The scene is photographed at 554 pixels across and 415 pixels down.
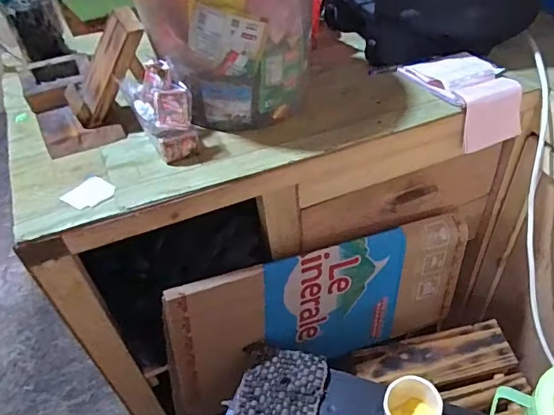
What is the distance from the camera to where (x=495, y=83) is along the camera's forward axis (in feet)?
2.359

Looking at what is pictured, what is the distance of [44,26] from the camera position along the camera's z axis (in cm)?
82.7

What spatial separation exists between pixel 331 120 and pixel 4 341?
154.4cm

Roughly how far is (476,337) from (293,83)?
0.581 meters

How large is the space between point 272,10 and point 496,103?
36.4 cm

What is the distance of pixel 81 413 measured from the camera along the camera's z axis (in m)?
1.541

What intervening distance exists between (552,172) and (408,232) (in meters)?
0.274

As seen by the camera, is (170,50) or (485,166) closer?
(170,50)

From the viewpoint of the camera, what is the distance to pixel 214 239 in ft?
2.389

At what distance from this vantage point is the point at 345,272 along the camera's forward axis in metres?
0.767

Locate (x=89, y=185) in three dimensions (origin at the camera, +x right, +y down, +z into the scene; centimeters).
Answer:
(-22.6, -2.5, 63.9)

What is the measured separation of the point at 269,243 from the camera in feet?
2.371

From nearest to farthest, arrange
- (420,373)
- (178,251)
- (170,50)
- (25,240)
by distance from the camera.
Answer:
1. (25,240)
2. (170,50)
3. (178,251)
4. (420,373)

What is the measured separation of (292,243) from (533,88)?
476 mm

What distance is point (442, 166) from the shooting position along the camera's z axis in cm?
79.5

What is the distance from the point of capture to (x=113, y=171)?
663 millimetres

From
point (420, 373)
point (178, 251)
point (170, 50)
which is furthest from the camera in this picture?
point (420, 373)

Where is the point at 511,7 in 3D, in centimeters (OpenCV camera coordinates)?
(38.2, -32.5, 74.0)

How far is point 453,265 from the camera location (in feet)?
2.795

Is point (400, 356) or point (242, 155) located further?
point (400, 356)

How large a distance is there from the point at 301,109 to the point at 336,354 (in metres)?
0.437

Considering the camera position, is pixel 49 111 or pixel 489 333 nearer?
pixel 49 111

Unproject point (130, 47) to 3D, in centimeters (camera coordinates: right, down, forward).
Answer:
(-18.6, -20.9, 68.0)
